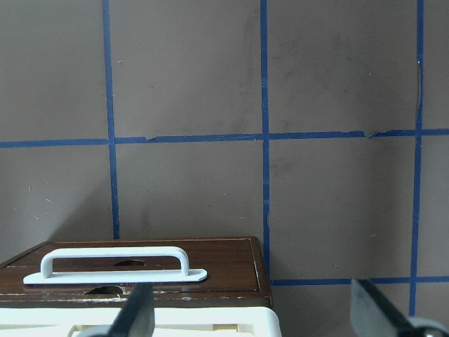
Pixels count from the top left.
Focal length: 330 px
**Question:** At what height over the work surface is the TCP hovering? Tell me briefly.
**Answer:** The drop is 357 mm.

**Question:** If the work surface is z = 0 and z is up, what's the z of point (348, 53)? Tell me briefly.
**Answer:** It's 0 mm up.

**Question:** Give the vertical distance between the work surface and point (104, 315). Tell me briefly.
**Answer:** It's 224 mm up.

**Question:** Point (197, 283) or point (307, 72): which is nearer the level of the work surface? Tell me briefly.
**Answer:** Point (307, 72) is lower.

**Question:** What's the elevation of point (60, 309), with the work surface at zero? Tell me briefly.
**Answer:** Its height is 214 mm.

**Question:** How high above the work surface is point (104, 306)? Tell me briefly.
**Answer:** It's 211 mm up.

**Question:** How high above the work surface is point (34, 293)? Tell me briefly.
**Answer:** It's 195 mm up.

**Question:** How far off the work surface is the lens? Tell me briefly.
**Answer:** The camera is at 512 mm.

